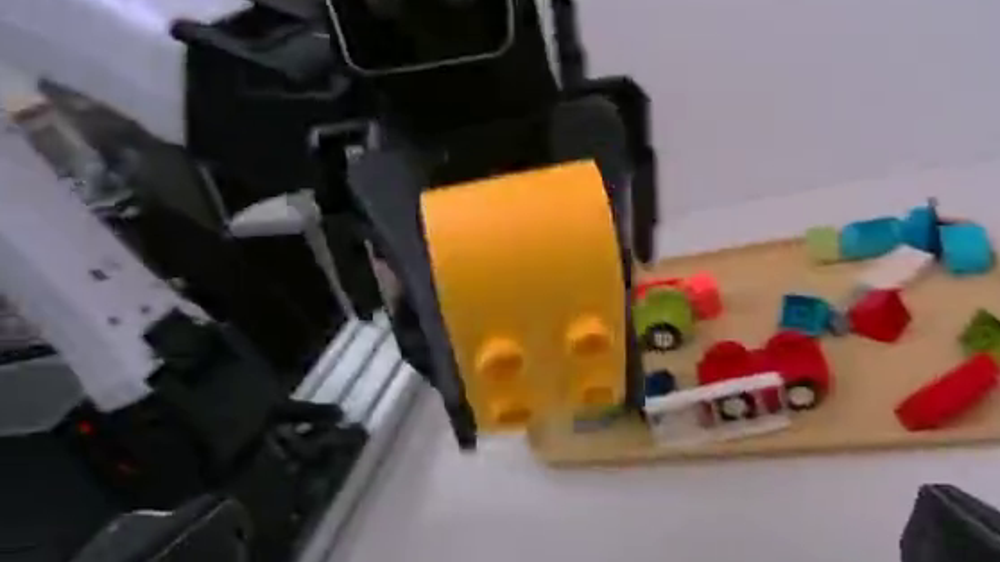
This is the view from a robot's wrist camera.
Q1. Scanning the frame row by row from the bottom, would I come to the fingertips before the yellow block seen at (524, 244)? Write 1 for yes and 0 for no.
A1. 1.

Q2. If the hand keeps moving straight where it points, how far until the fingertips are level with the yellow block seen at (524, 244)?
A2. 0.038 meters ahead.

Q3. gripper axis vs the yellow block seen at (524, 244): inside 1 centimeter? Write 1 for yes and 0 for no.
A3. 0

